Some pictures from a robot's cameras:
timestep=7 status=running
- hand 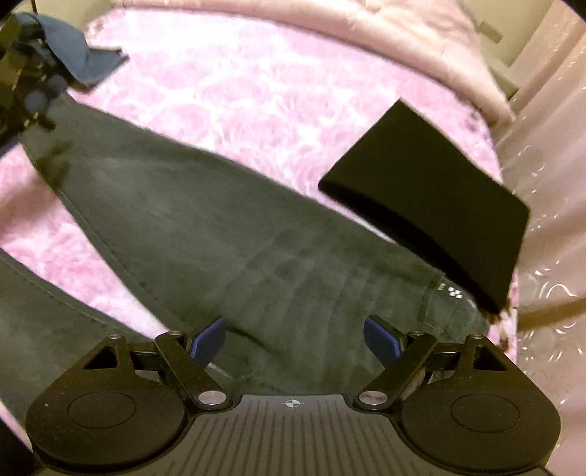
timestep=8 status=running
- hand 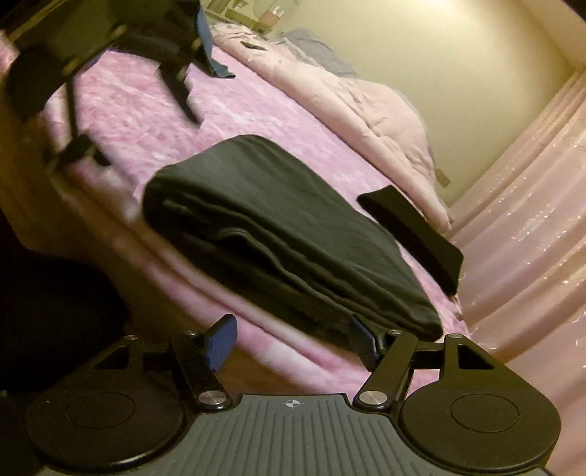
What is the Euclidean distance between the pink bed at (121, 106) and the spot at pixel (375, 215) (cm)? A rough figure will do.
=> about 52cm
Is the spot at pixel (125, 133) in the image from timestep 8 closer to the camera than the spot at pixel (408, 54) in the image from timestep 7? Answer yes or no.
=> yes
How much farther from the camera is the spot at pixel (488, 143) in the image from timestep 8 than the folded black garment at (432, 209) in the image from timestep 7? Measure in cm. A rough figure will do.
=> 91cm
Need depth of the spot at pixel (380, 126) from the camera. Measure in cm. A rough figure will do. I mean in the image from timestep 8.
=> about 101cm
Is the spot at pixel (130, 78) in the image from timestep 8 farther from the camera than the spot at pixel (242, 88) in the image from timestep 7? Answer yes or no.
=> no
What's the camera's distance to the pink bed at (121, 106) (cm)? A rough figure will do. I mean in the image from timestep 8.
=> about 28cm
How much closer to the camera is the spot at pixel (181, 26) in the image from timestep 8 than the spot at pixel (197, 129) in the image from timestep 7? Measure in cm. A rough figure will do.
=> 25cm
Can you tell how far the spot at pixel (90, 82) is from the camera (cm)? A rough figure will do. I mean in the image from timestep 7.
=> about 38cm
